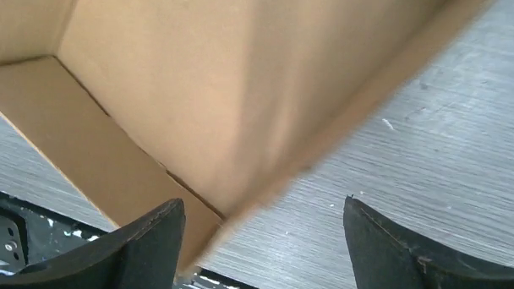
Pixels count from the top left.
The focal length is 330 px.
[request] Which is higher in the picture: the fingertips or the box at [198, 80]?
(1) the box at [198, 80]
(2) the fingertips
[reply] 1
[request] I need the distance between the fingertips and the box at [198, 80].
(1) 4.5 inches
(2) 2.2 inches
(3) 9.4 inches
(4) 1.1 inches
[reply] 1
